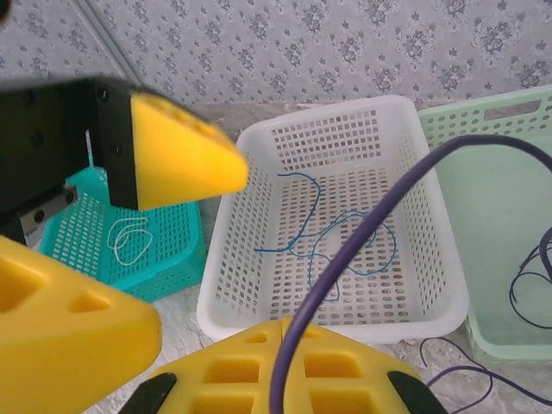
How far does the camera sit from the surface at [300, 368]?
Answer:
6.6 cm
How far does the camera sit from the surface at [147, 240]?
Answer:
60.0 cm
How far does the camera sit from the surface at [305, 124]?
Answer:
53.1 cm
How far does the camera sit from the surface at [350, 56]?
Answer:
62.8 cm
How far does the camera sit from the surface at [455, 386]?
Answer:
33.4 cm
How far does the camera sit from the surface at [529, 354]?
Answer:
26.5 cm
